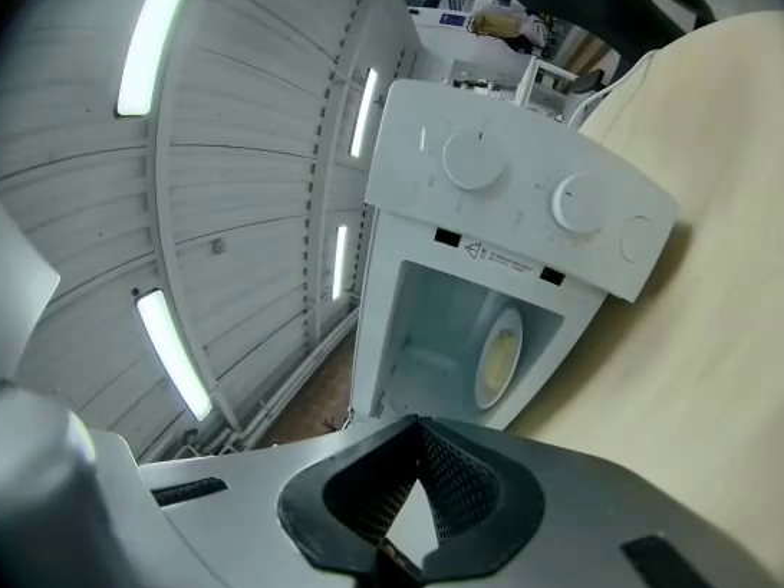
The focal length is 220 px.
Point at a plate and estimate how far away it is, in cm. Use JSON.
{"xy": [500, 358], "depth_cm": 30.2}
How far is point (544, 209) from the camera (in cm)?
13.6
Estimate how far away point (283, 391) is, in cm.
248.8
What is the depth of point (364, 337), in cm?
26.0
